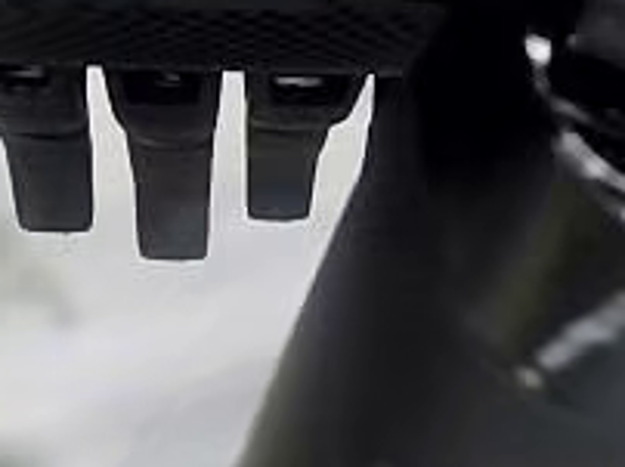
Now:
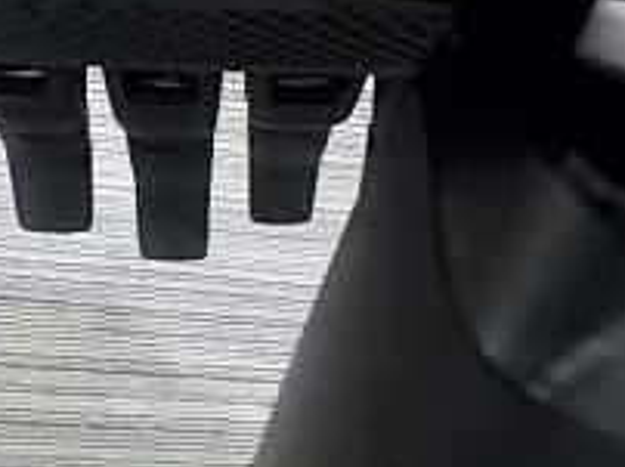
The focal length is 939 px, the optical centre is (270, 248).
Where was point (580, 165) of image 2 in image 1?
on the gripper
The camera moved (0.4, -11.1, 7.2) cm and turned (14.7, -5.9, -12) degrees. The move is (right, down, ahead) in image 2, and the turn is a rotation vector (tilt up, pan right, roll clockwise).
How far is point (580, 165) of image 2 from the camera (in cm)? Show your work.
In image 1: it moves with the camera, so can't triangulate
Estimated depth ≈ 5.4 cm
